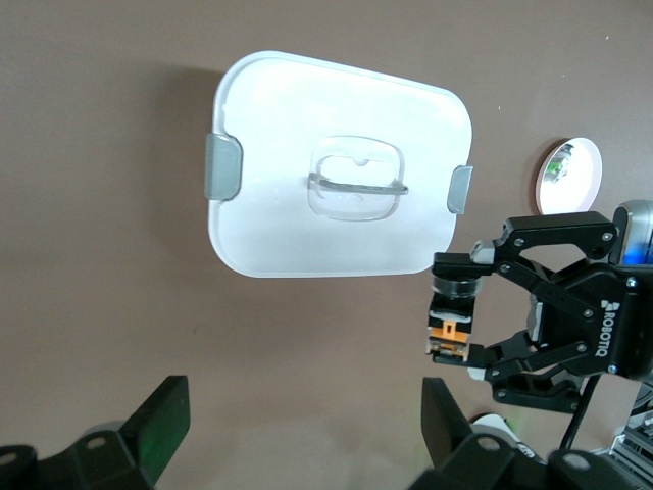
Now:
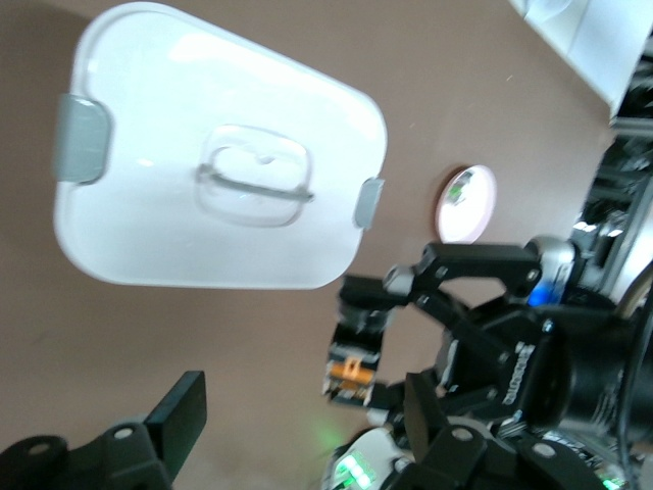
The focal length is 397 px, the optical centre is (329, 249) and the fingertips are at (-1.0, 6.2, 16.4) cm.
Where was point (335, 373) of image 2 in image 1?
[435, 336]
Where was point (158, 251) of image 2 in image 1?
[283, 249]
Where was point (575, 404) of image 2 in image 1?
out of view
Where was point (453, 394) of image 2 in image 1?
[544, 350]
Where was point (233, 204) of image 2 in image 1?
[338, 204]
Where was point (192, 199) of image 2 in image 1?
[306, 203]
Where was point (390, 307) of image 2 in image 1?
[477, 277]
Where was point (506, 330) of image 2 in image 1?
[589, 289]
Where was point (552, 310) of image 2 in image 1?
[641, 268]
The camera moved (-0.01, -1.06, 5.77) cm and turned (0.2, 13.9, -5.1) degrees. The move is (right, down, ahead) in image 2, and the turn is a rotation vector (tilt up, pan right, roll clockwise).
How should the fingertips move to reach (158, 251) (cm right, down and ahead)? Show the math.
In image 1: (283, 249)
Lens distortion: small
Corrected for the turn = (283, 249) rotated by (-0.2, -13.9, 5.1) degrees = (181, 242)
Disparity in x = 181 - 158 = 23 px
Pixels from centre = 181 - 329 = -148 px
Depth = (focal length × move right - pixels from centre × move ahead) / disparity = (397 × (-0.01) - (-148) × 5.77) / 23 = (-3.97 - (-853.96)) / 23 = 849.99 / 23 = 37.0 cm
Right of the camera ≈ -16.1 cm
Down from the camera ≈ 0.2 cm
Offset = (right, down, depth) - fingertips = (-16.1, 0.2, 37.0) - (-1.0, 6.2, 16.4) = (-15.1, -6.0, 20.6) cm
Would closing now pinch that exact spot? no
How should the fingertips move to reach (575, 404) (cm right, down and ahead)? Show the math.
In image 1: out of view, so can't triangulate
Depth by eye ≈ 21.9 cm
Right of the camera ≈ 13.8 cm
Down from the camera ≈ 8.7 cm
Offset = (right, down, depth) - fingertips = (13.8, 8.7, 21.9) - (-1.0, 6.2, 16.4) = (14.8, 2.5, 5.5) cm
Would closing now pinch that exact spot? no
